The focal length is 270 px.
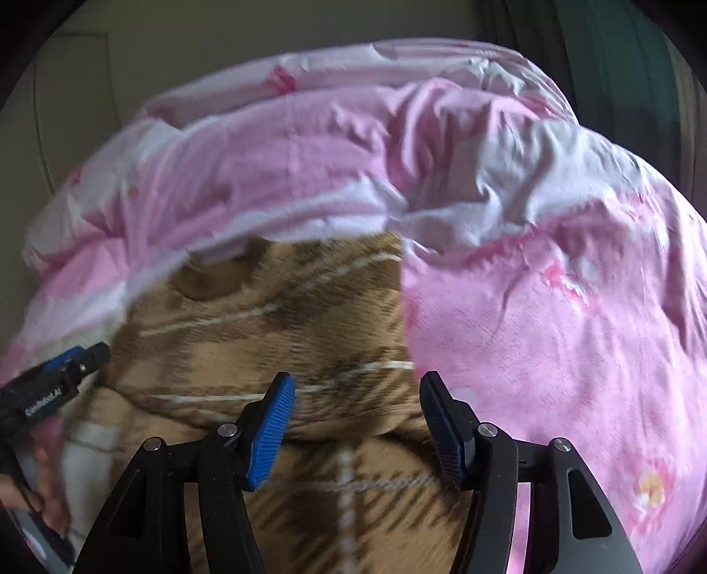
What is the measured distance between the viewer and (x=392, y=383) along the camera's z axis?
150 mm

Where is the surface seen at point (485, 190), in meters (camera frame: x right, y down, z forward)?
(0.129, -0.114, 0.235)

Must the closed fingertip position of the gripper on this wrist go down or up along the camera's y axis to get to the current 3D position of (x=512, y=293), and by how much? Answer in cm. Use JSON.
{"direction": "up", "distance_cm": 4.4}

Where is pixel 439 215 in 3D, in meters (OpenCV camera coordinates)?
(0.080, -0.087, 0.250)

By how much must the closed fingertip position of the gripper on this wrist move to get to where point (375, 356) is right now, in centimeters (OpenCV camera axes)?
(0.9, -0.5, 2.9)

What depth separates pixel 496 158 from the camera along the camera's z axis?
23.0cm

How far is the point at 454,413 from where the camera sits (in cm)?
7.6

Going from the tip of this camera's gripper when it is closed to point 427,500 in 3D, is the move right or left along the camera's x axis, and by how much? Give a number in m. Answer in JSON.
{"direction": "right", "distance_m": 0.035}

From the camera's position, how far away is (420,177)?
284 millimetres

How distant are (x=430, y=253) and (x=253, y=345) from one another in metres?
0.17

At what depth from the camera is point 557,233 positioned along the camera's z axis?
0.21 m

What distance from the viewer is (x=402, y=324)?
0.571ft

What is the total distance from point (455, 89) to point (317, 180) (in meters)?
0.29

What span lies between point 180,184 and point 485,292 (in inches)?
18.31

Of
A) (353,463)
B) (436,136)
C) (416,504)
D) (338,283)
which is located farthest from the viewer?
(436,136)

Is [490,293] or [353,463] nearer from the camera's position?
[353,463]

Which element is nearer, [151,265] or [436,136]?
[436,136]

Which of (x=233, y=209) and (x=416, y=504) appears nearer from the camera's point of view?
(x=416, y=504)

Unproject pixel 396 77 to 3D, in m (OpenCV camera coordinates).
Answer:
(0.067, -0.396, 0.352)

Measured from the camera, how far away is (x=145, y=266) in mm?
318

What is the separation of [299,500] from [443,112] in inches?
16.40

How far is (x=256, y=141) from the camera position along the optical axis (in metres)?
0.32

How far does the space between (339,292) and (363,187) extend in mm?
150

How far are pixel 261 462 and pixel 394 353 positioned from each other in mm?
108

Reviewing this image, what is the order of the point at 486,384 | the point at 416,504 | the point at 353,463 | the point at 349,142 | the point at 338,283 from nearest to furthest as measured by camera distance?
the point at 416,504 → the point at 353,463 → the point at 486,384 → the point at 338,283 → the point at 349,142

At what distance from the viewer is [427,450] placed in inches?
5.42

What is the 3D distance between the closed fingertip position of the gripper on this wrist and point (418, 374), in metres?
0.06
